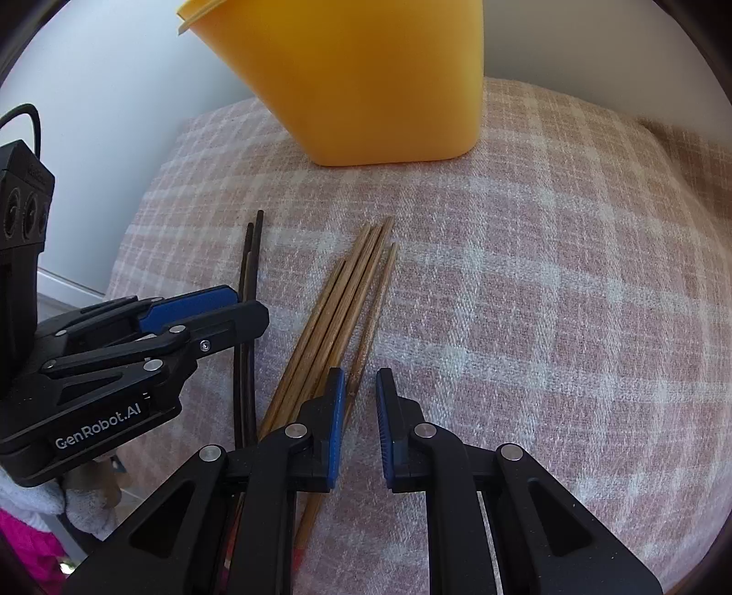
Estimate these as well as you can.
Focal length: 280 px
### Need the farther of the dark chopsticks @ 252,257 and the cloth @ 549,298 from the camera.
The dark chopsticks

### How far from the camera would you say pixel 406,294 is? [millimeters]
Around 131 millimeters

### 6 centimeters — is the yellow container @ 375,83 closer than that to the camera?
No

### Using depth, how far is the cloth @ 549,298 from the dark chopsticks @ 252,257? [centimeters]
Around 16.4 centimeters

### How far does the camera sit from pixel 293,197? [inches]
Around 6.8 inches

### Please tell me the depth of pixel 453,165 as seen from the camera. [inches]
Around 5.6 inches

